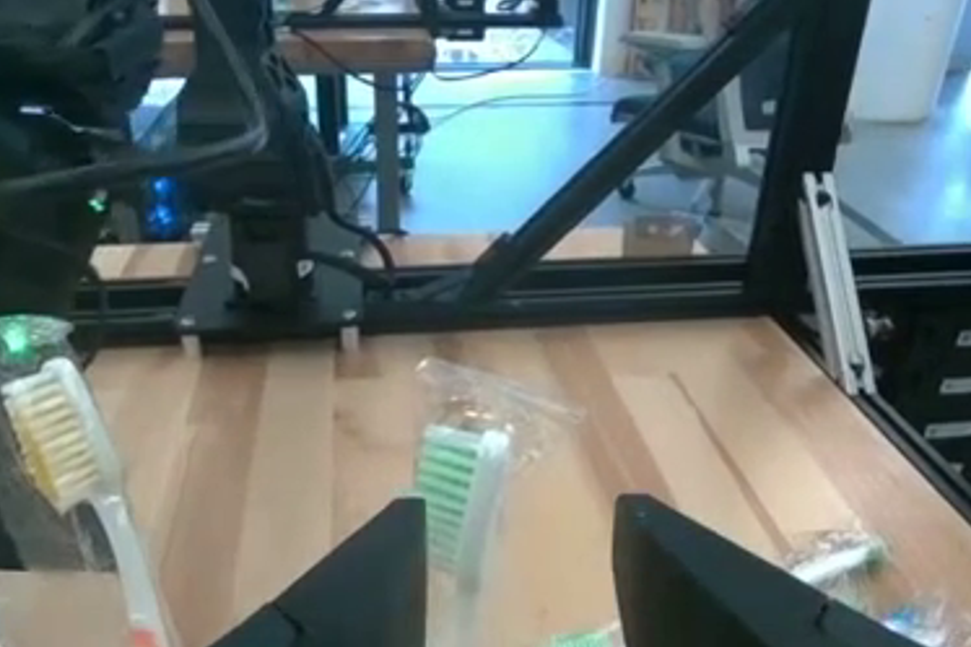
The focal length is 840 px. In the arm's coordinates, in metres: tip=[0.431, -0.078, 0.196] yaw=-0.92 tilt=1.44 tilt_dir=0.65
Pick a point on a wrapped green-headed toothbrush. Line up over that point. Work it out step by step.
Wrapped green-headed toothbrush: pixel (453, 492)
Where the gripper would land: below the picture
Offset right in the picture ≈ -0.010 m
Offset up in the picture ≈ 0.035 m
Picture right, in the arm's axes = (cos(yaw), sin(yaw)) = (cos(-0.92), sin(-0.92)) = (0.606, -0.796)
Picture up, in the arm's axes = (-sin(yaw), cos(yaw)) = (0.796, 0.606)
Move = offset right × picture right + offset up × picture up = -0.010 × (0.606, -0.796) + 0.035 × (0.796, 0.606) = (0.022, 0.029) m
New position = tip + move = (0.431, -0.078) + (0.022, 0.029) = (0.453, -0.049) m
Length of the move = √(0.022² + 0.029²) = 0.036 m
Lined up to begin with (within 0.02 m)? 0.036 ≥ 0.02, so no
